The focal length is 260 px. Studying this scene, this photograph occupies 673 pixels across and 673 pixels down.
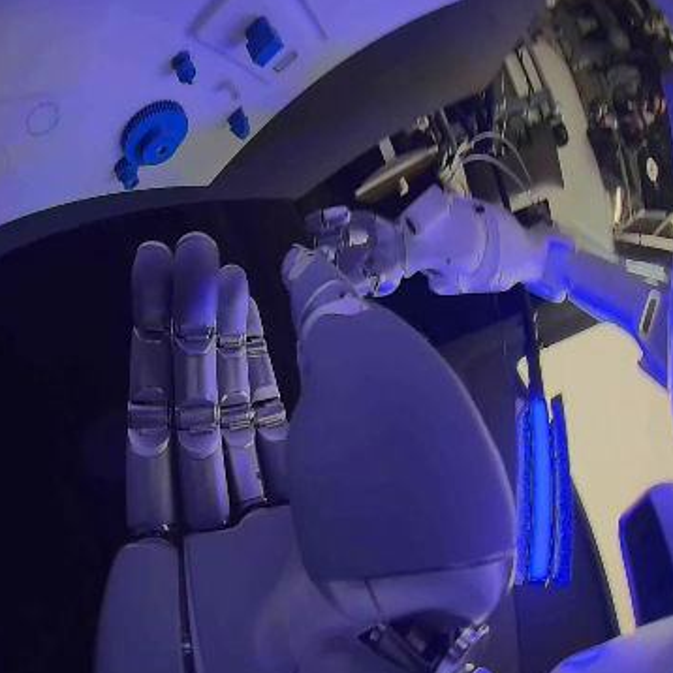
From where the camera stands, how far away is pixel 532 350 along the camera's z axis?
1.923ft

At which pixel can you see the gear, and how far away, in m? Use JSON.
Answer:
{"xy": [153, 134], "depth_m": 0.148}

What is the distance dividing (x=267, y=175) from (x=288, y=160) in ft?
0.153

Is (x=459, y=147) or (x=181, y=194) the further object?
(x=459, y=147)

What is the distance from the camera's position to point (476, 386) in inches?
70.00

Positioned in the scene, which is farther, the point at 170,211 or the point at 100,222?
the point at 170,211

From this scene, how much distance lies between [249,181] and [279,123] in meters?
0.149

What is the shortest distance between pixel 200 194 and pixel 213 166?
0.075 m

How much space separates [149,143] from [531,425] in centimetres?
78.5

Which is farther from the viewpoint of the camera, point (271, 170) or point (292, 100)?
point (271, 170)

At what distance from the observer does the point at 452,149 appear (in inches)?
45.64

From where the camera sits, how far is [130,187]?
172 mm

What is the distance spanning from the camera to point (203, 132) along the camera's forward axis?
0.706ft

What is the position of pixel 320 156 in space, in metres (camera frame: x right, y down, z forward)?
(-0.029, -0.314, 0.503)

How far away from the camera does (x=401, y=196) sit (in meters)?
2.036

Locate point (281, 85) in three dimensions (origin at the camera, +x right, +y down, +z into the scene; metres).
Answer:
(-0.053, -0.215, 0.217)

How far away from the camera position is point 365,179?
166.3cm

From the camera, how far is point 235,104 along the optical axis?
207 mm
